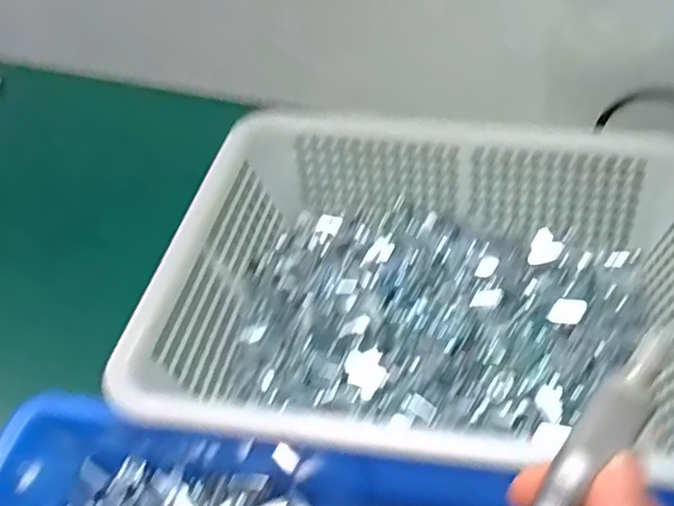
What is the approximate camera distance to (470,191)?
44.1cm

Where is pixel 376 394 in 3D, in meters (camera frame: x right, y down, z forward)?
(0.024, 0.083, 0.366)

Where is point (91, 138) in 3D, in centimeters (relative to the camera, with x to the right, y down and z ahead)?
(-24.4, -11.4, 70.2)

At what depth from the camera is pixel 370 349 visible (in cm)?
38.4

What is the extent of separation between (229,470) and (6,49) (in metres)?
0.546

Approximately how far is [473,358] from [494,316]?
3.4 centimetres

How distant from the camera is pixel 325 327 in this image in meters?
0.397

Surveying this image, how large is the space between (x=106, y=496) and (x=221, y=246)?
0.157 meters

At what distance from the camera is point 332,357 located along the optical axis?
38.4 cm

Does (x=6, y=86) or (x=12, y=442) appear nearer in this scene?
(x=12, y=442)

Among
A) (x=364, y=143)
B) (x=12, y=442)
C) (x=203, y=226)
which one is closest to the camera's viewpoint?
(x=12, y=442)

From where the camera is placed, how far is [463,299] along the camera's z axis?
15.73 inches

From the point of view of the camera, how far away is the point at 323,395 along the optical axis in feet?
1.219

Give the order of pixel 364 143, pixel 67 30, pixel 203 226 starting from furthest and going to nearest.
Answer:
pixel 67 30 → pixel 364 143 → pixel 203 226

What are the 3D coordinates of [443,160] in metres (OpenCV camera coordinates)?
(0.074, -0.063, 0.436)

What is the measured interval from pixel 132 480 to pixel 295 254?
0.566 feet

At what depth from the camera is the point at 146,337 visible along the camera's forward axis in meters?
0.350

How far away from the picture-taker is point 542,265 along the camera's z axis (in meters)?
0.406

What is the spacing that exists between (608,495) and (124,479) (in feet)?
0.926

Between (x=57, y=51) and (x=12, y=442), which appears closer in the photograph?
(x=12, y=442)

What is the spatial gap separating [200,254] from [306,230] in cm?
9.4

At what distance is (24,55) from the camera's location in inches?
27.70

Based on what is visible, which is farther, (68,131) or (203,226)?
(68,131)
